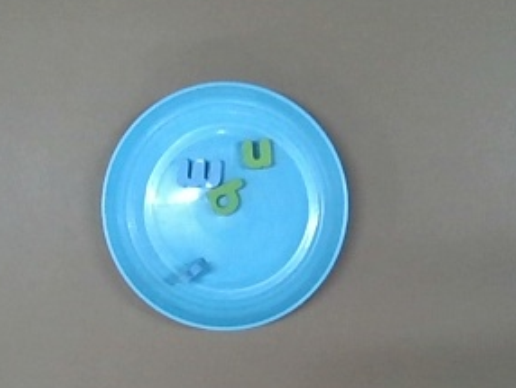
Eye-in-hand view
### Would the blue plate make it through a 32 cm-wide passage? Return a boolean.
True

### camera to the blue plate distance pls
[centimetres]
It's about 57.6 cm away.

